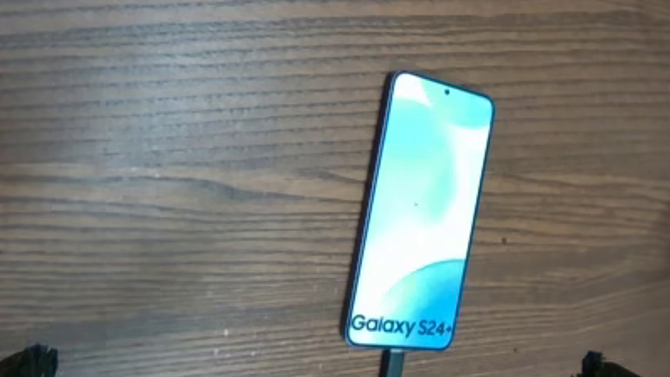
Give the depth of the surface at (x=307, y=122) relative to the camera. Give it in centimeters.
29.2

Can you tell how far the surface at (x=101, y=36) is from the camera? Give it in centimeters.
24.5

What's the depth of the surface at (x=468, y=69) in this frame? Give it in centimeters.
33.7

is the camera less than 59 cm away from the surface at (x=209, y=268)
yes

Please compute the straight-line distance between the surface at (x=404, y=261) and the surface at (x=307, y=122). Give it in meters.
0.098

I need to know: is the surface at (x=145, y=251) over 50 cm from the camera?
no

